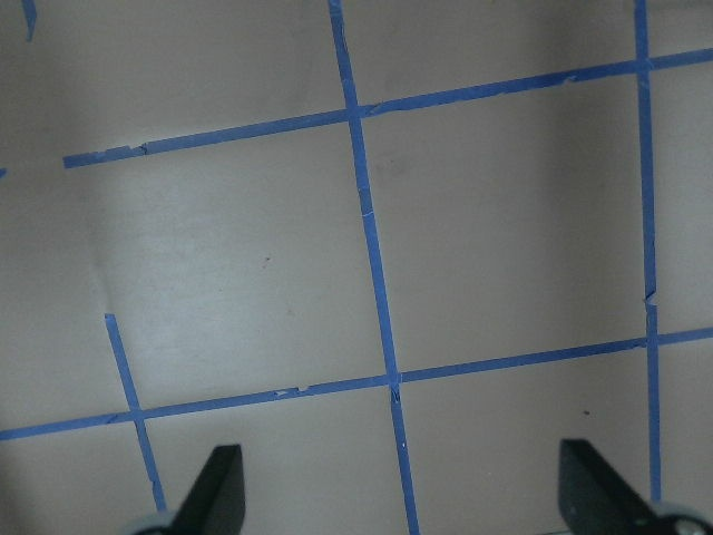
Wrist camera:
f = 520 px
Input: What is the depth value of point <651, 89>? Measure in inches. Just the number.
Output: 16.7
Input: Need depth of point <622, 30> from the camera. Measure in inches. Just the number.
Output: 16.3
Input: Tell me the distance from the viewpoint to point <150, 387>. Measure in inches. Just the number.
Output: 19.3
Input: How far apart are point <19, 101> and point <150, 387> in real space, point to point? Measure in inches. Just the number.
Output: 10.7
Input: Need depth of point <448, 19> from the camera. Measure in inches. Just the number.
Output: 16.3
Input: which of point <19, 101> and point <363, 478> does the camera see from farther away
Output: point <363, 478>
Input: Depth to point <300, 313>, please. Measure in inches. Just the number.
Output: 18.5
